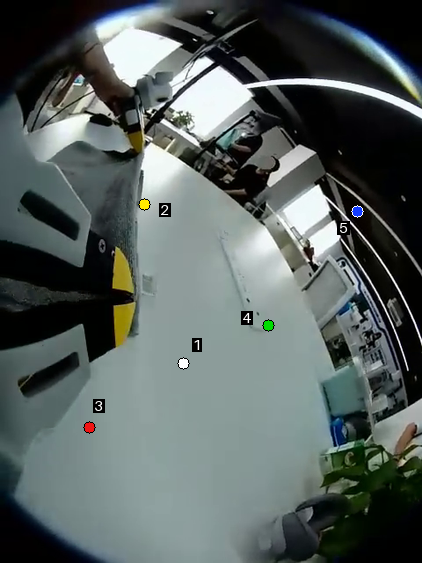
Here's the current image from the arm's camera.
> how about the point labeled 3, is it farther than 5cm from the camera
Yes.
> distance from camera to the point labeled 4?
It's about 37.6cm away.
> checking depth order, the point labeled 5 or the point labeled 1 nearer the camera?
I'd say the point labeled 1.
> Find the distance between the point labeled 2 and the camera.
It's roughly 28.7cm from the lens.
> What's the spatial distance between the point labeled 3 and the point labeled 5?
557.8cm
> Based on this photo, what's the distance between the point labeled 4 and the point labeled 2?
Straight line: 33.9cm.
